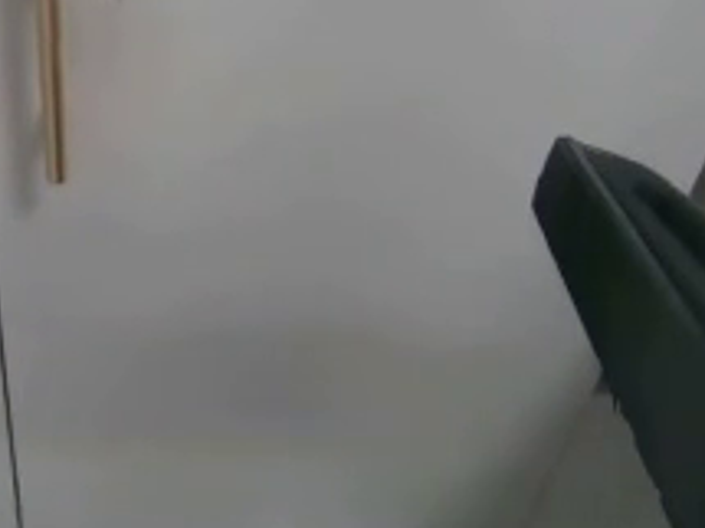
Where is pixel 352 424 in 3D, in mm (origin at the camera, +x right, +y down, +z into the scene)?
(-4, 116, 802)

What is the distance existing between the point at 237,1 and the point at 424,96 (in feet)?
0.399

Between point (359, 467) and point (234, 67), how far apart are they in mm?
397

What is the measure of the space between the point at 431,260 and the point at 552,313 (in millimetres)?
104

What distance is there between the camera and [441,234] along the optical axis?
0.671m

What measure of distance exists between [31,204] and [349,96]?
0.184 metres

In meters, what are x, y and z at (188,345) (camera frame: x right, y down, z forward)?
(-0.108, 0.054, 0.701)

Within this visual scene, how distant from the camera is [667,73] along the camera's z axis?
61.8 centimetres

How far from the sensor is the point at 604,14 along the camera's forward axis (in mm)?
578

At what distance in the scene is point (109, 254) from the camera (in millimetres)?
623

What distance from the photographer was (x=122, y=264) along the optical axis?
632 mm

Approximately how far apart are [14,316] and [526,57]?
33.2 cm

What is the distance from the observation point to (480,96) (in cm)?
59.8

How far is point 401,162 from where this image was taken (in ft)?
2.038

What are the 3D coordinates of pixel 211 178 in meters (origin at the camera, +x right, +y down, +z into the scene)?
(-0.080, -0.048, 0.597)

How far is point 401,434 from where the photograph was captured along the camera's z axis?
2.693ft

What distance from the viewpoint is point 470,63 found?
1.908 feet

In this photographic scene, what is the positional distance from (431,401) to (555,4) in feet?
1.066
